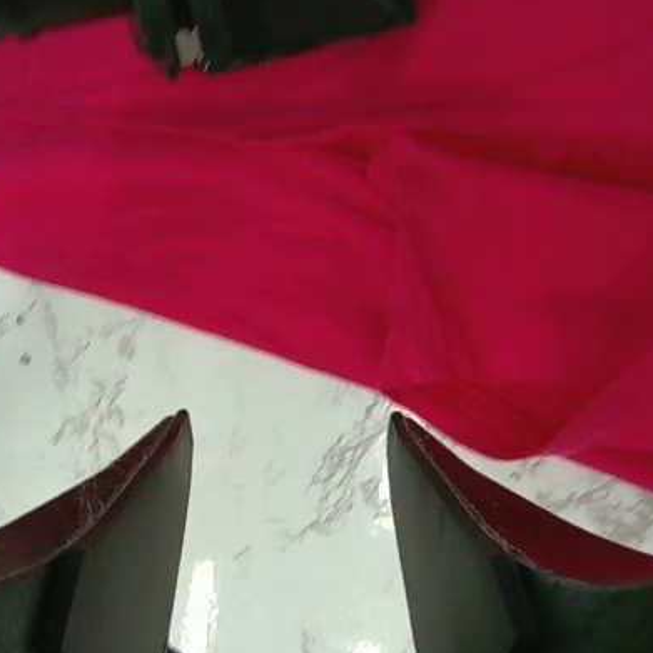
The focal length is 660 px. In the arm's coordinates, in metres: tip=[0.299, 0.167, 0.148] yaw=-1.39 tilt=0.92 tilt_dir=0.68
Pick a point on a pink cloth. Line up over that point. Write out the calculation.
Pink cloth: at (535, 212)
Spot straight below the gripper: (457, 368)
Offset right in the picture: about 0.028 m
Offset up in the picture: about 0.058 m
Picture right, in the arm's axes = (cos(yaw), sin(yaw)) = (cos(-1.39), sin(-1.39)) = (0.180, -0.984)
Picture up, in the arm's axes = (-sin(yaw), cos(yaw)) = (0.984, 0.180)
Move = offset right * picture right + offset up * picture up = 0.028 * (0.180, -0.984) + 0.058 * (0.984, 0.180) = (0.062, -0.017) m
Target = tip + move = (0.299, 0.167) + (0.062, -0.017) = (0.361, 0.150) m
Distance to move = sqrt(0.062^2 + (-0.017)^2) = 0.064 m
Lined up to begin with (within 0.02 m)? 0.064 >= 0.02, so no
